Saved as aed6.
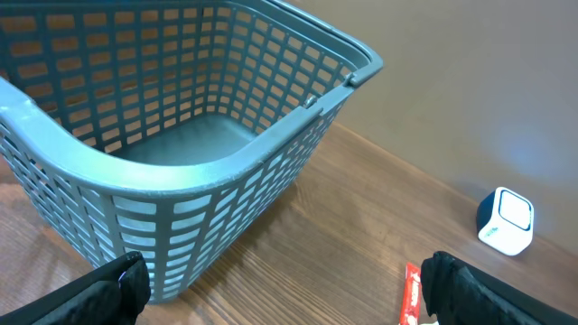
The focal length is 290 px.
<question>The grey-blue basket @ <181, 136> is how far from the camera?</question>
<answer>558 millimeters.</answer>
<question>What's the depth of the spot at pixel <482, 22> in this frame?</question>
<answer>585 millimeters.</answer>
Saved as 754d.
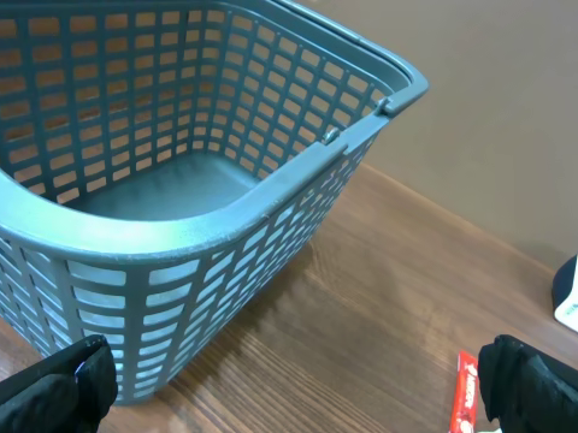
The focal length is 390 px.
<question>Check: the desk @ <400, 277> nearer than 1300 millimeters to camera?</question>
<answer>Yep.</answer>
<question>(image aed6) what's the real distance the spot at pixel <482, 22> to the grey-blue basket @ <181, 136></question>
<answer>641 millimeters.</answer>
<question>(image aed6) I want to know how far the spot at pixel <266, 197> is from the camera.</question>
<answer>383 millimeters.</answer>
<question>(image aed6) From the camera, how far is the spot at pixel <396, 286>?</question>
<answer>483 millimeters.</answer>
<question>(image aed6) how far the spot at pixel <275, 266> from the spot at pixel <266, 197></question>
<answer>123 millimeters.</answer>
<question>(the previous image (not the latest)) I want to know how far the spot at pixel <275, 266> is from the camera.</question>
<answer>438 millimeters.</answer>
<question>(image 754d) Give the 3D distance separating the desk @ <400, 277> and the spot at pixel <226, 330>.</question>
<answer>288 millimeters.</answer>
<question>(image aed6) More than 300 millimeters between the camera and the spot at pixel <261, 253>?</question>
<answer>Yep.</answer>
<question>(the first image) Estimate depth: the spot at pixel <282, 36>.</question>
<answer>524 millimeters.</answer>
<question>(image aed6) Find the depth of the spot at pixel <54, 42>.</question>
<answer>315 millimeters.</answer>
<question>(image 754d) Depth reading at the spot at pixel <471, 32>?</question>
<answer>629 millimeters.</answer>
